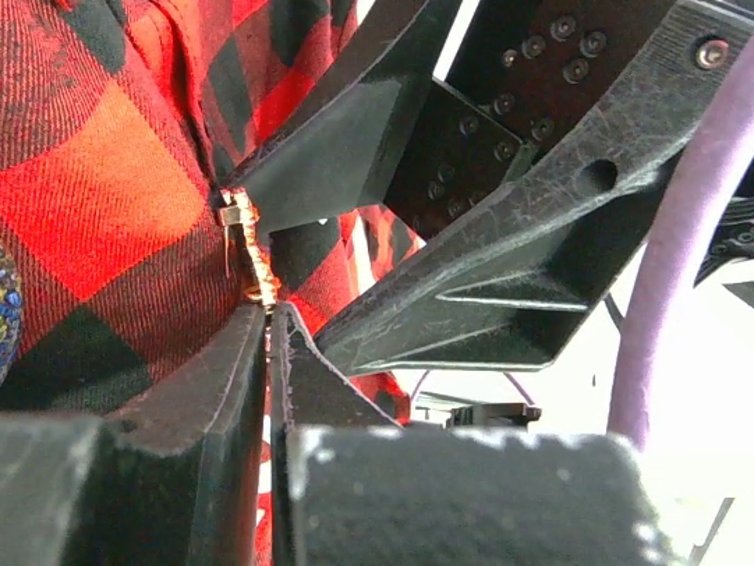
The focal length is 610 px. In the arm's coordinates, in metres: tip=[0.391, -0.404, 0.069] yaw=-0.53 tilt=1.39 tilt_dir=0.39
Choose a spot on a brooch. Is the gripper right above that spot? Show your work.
Brooch: pixel (254, 251)
Where the gripper would land: (270, 313)
Offset right in the image ≈ 0.014 m (measured in the arm's xy plane; from this camera angle, the point appears left of the landing spot)
Offset up in the image ≈ 0.015 m
Image right, in the arm's axes = (cos(yaw), sin(yaw)) = (cos(-0.53), sin(-0.53)) = (0.863, -0.506)
Image up, in the arm's axes = (-sin(yaw), cos(yaw)) = (0.506, 0.863)
Move = offset right · image right + offset up · image up = 0.014 · (0.863, -0.506) + 0.015 · (0.506, 0.863) = (0.020, 0.006) m
Goal = tip + move = (0.391, -0.404) + (0.020, 0.006) = (0.411, -0.398) m
Length of the move = √(0.020² + 0.006²) = 0.021 m
Lined up (within 0.02 m)? 0.021 ≥ 0.02, so no
